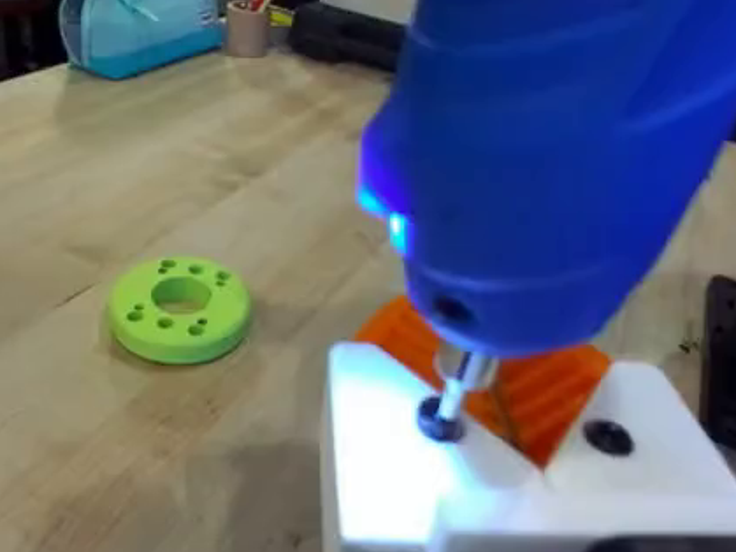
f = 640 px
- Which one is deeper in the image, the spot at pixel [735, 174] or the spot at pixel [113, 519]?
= spot at pixel [735, 174]
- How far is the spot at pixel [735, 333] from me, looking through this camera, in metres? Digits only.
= 0.465
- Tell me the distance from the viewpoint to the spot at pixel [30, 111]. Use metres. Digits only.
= 0.603
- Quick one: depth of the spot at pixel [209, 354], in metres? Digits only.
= 0.379
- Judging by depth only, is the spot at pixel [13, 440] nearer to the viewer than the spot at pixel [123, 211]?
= Yes.
